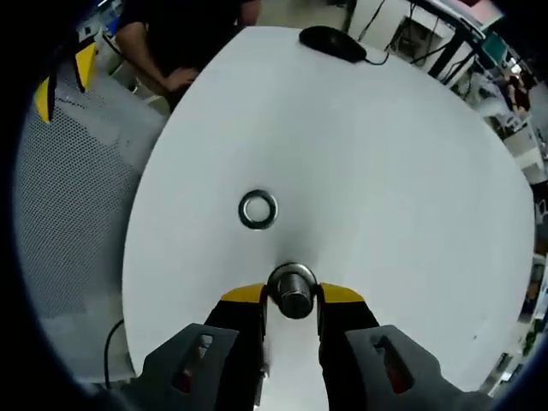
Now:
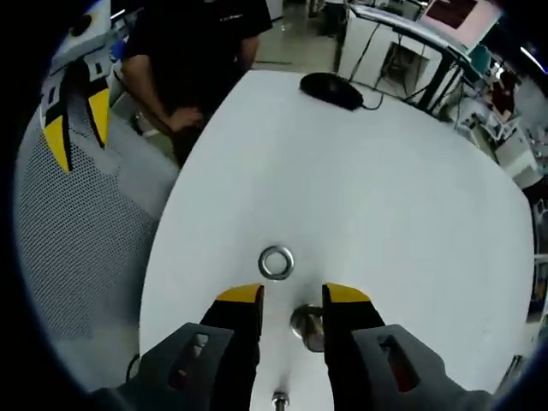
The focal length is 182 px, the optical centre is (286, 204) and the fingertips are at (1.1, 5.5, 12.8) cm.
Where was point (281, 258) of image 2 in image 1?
[264, 205]
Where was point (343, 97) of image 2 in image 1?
[345, 50]
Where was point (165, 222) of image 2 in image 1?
[149, 173]
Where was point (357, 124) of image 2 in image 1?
[359, 80]
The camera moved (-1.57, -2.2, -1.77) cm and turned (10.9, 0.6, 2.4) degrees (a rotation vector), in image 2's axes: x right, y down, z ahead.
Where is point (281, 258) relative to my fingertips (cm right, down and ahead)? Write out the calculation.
Same point in image 1: (264, 205)
Lens distortion: small
With the camera's turn undone = (264, 205) rotated by (-10.9, -0.6, -2.4) degrees = (262, 241)
Disparity in x = 262 − 281 = -19 px
Pixels from centre = 262 − 286 = -24 px
Depth = (focal length × move right − pixels from centre × move ahead) ÷ disparity = (182 × (-1.57) − (-24) × (-1.77)) ÷ (-19) = (-285.74 − 42.48) ÷ (-19) = -328.22 ÷ (-19) = 17.3 cm
Right of the camera ≈ -0.5 cm
Down from the camera ≈ 5.3 cm
Offset = (right, down, depth) − fingertips = (-0.5, 5.3, 17.3) − (1.1, 5.5, 12.8) = (-1.6, -0.2, 4.5) cm
Between the fingers? no
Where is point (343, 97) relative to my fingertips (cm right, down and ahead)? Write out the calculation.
Same point in image 1: (345, 50)
Lens distortion: too large to triangulate
Estimated depth ≈ 24.5 cm
Right of the camera ≈ 9.2 cm
Down from the camera ≈ -17.3 cm
Offset = (right, down, depth) − fingertips = (9.2, -17.3, 24.5) − (1.1, 5.5, 12.8) = (8.1, -22.8, 11.7) cm
Between the fingers? no
